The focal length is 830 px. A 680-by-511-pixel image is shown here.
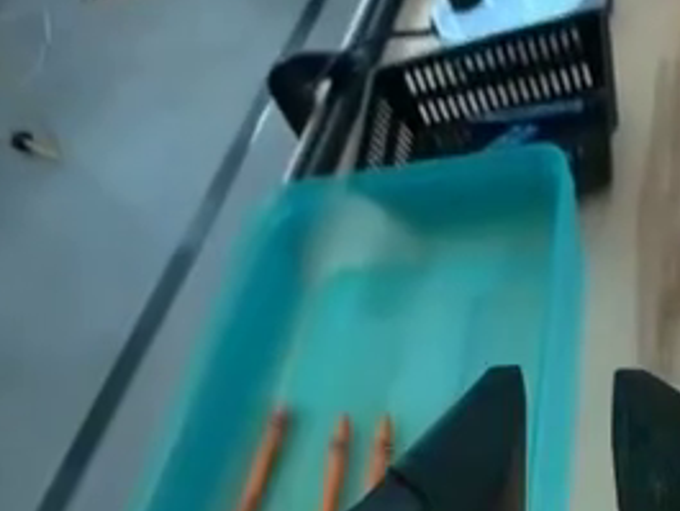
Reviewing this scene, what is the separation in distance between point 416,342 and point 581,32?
0.693ft

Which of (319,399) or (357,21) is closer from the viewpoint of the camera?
(319,399)

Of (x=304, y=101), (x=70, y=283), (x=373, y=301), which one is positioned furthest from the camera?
(x=70, y=283)

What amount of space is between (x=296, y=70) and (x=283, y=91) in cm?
2.2

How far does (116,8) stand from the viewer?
3162mm

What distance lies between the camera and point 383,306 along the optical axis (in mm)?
478

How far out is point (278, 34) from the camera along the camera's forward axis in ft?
8.334

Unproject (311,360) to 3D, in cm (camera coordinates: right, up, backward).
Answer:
(-1.4, -5.9, -47.7)

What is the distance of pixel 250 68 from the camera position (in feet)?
8.186

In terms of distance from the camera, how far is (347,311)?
1.600ft

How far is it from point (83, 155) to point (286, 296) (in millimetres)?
2238

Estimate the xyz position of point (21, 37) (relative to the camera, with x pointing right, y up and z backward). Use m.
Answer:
(-1.159, 0.814, -3.360)

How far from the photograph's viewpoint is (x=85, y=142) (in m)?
2.637

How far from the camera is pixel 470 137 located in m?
0.531

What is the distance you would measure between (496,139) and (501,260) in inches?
3.65

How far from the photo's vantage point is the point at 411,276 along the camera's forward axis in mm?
482

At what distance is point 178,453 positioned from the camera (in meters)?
0.421

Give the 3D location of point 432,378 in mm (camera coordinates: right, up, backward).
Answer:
(49, -64, -430)

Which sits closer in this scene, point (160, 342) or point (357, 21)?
point (357, 21)

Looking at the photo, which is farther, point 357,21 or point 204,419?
point 357,21

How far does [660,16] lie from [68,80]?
2699 mm

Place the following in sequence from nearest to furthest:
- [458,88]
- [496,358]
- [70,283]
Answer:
[496,358] → [458,88] → [70,283]

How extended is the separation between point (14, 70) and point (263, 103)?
4.204 feet
